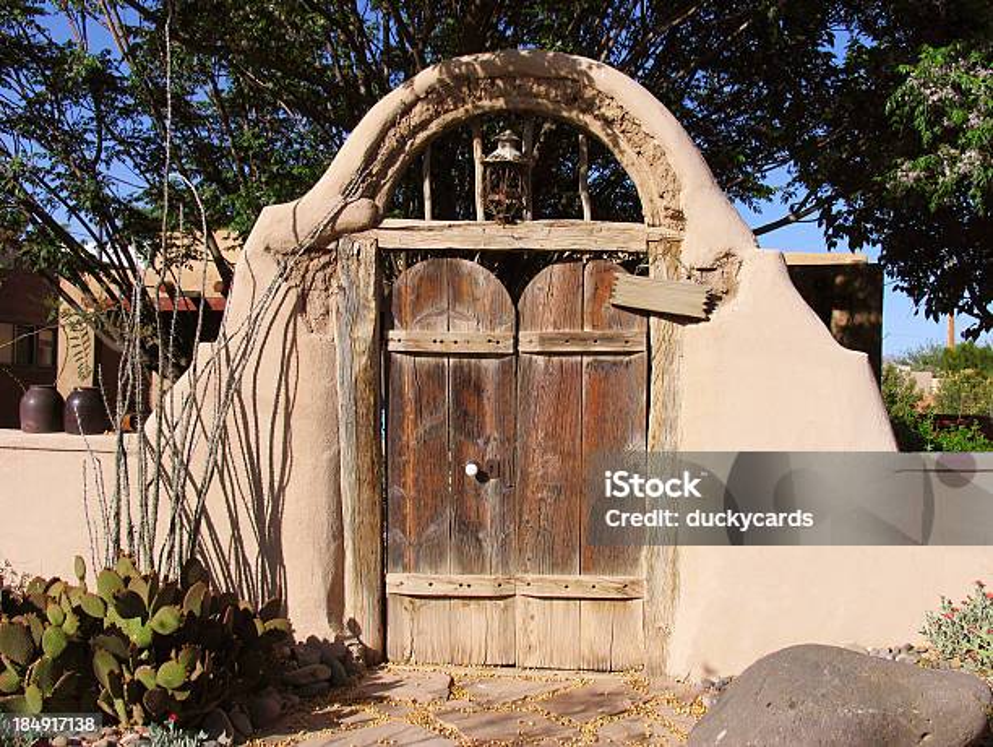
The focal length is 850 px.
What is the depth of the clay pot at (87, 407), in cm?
496.9
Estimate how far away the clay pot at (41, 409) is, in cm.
498.0
